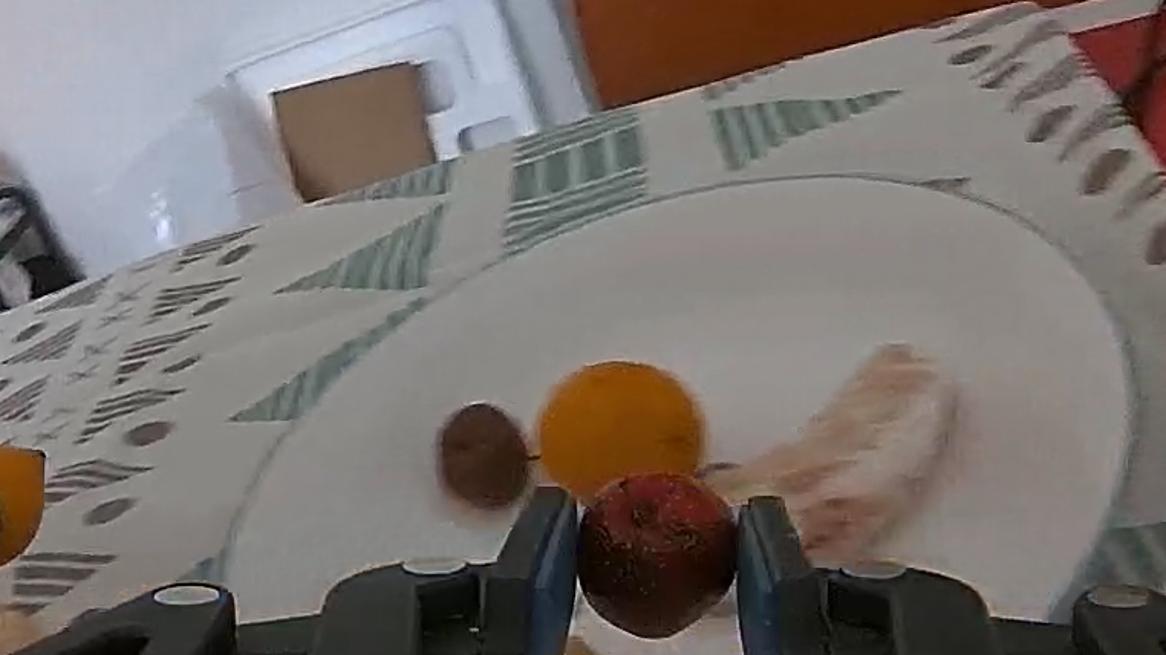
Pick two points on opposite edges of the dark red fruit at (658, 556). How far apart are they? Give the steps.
Actual size: about 1.9 cm
Edges: (658, 473), (658, 638)
Size in the image = 638 - 473 = 165 px
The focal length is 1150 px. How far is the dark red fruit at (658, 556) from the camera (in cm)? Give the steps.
Depth = focal length * actual size / size in the image = 1150 * 1.9 / 165 = 13.2 cm
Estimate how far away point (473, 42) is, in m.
1.71
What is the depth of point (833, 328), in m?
0.30
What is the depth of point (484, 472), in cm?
28.4
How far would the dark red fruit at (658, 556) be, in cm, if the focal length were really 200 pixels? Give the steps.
Depth = focal length * actual size / size in the image = 200 * 1.9 / 165 = 2.3 cm
